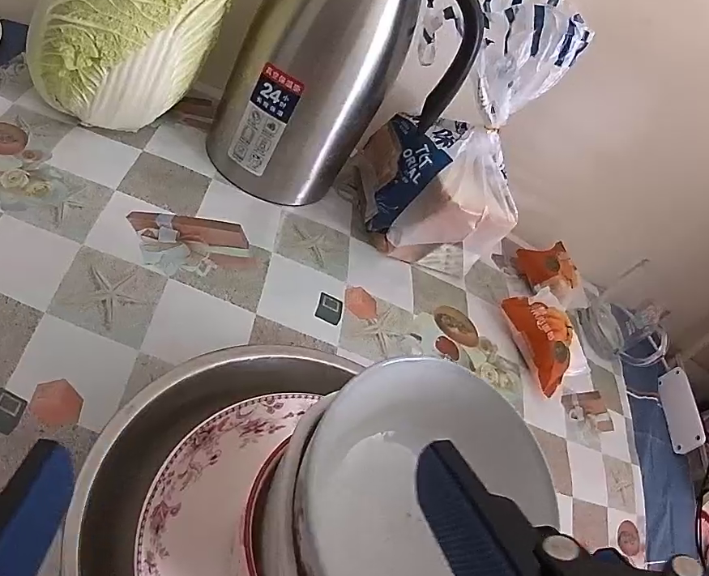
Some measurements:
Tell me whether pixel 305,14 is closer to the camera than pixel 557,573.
No.

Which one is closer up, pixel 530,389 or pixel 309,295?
Pixel 309,295.

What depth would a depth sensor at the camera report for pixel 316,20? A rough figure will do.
13 inches.

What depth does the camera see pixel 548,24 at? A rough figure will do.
13 inches.

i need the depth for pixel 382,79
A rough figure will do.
15 inches.

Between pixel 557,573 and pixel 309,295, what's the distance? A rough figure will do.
13 inches.

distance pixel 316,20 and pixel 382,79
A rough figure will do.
3 inches.

